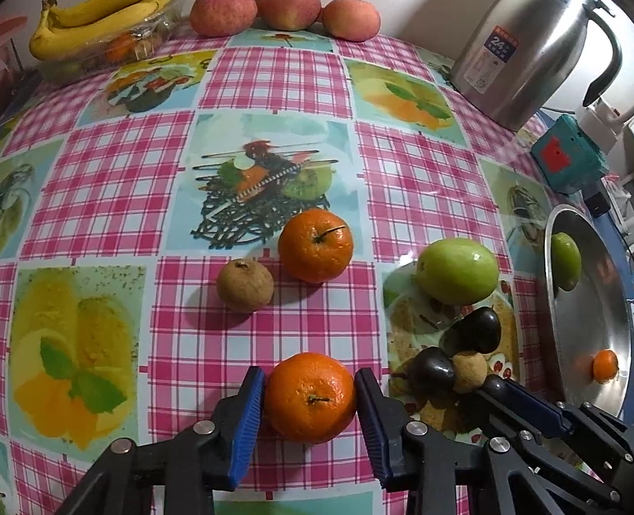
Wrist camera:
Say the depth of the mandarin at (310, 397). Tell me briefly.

10 centimeters or so.

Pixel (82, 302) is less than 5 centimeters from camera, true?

no

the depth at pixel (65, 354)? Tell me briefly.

11 centimeters, roughly.

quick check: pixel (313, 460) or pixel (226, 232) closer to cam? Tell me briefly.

Pixel (313, 460), I think.

